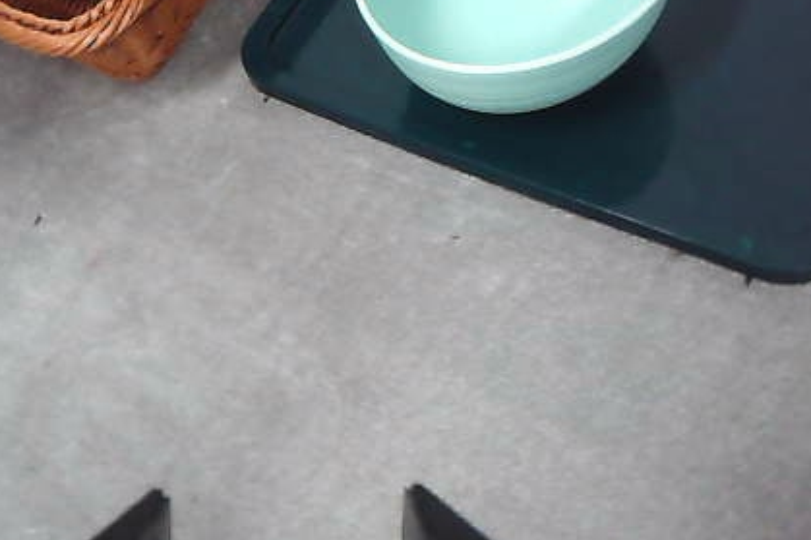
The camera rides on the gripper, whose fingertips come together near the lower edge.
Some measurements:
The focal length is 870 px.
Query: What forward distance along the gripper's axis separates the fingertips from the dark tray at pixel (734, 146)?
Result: 21.8 centimeters.
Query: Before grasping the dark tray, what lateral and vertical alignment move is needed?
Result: 16.6 centimeters to the right, then 1.1 centimeters up.
